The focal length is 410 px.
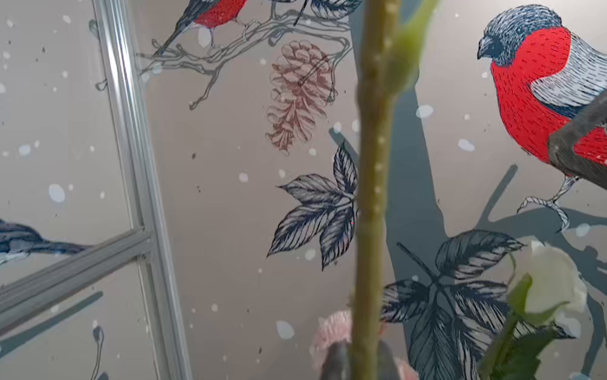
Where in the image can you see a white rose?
[548, 281]

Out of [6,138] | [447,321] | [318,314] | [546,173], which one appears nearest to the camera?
[546,173]

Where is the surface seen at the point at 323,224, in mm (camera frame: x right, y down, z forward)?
(36, 46, 672)

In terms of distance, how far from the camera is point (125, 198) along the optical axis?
76.2 centimetres

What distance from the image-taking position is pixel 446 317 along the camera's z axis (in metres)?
0.643

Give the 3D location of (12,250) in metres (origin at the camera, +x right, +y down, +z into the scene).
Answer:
(-0.366, 0.065, 0.594)

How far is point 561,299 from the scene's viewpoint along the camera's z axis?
0.987 feet

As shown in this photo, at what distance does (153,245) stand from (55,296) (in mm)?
196

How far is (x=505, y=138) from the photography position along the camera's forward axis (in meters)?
0.554

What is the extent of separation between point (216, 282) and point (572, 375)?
1.921 feet

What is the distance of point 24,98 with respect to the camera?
608 mm

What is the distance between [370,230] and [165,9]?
2.425 feet

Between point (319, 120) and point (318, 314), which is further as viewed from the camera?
point (318, 314)

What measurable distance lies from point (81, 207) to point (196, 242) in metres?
0.183

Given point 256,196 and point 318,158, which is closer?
point 318,158

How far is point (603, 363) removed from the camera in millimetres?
590

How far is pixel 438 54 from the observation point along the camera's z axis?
555mm

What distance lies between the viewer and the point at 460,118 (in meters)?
0.566
